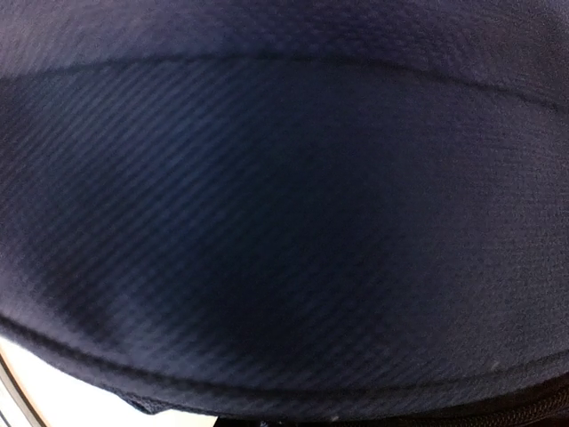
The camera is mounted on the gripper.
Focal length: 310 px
A string stretched from pixel [52, 414] to pixel [113, 414] would measure 0.09 meters.
By my estimate, pixel [74, 406] is 0.16 meters from the camera.
The z-distance from the camera to pixel [113, 414] is 0.15 meters.
The depth of pixel [52, 414] is 0.17 meters.
